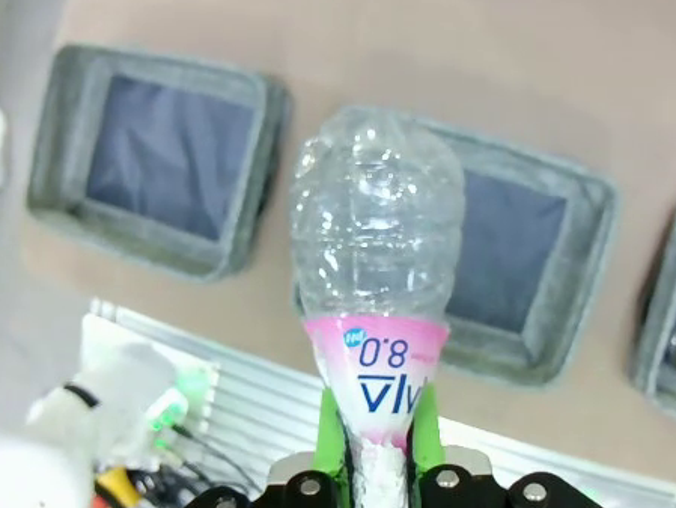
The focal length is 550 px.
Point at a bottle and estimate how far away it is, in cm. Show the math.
Position in the image: (378, 186)
Edge pixels: (354, 434), (386, 113)
Size in pixels = √((386 − 354)² + (434 − 113)²) = 323 px
Actual size ≈ 7.8 cm
Depth = focal length × actual size ÷ size in pixels = 550 × 7.8 ÷ 323 = 13.3 cm
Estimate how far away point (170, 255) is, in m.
0.61
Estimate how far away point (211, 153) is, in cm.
60.7
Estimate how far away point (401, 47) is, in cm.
55.5
